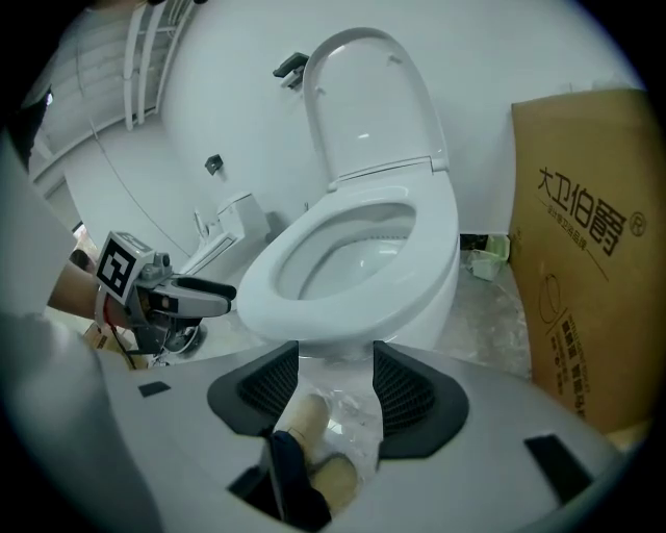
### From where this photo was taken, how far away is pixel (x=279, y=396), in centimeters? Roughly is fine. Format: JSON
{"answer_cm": 8}

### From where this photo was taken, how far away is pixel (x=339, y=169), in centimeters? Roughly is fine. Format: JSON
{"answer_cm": 50}

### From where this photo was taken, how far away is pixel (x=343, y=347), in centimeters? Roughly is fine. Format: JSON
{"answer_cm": 11}

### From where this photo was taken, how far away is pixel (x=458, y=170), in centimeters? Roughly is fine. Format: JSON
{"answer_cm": 49}

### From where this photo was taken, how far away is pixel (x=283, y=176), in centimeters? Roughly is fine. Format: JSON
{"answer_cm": 93}

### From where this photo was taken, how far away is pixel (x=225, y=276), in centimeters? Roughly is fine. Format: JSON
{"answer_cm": 88}

